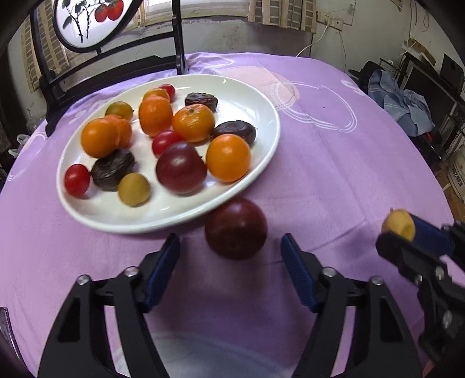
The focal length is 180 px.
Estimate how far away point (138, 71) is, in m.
0.268
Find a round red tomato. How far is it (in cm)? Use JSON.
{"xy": [165, 138], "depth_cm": 14.7}
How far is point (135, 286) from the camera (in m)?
0.066
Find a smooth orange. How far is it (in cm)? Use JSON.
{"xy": [228, 152], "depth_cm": 12.3}
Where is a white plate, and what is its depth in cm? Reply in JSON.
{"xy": [102, 211], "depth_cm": 12.4}
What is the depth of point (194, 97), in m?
0.196
